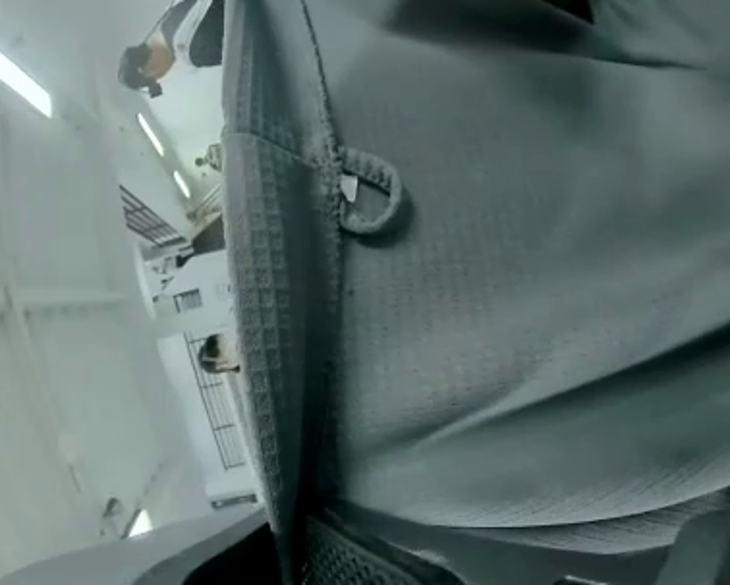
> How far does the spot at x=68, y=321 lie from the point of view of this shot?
That's 146.3 cm.
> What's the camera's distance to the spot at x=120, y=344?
I'd estimate 217.2 cm.
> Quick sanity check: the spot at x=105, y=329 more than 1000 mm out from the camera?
yes
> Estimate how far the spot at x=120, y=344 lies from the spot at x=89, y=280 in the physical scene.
Roughly 71.0 cm.
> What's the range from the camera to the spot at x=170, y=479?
About 199.6 cm.
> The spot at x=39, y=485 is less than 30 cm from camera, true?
no
